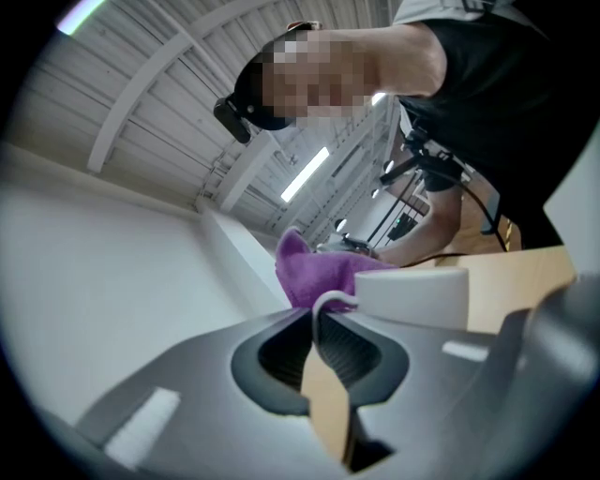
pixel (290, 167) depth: 2.5 metres
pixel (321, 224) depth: 4.2 metres
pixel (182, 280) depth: 0.8 metres
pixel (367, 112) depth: 2.8 metres
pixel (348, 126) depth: 2.8 metres
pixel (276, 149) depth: 1.7 metres
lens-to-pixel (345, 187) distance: 4.0 metres
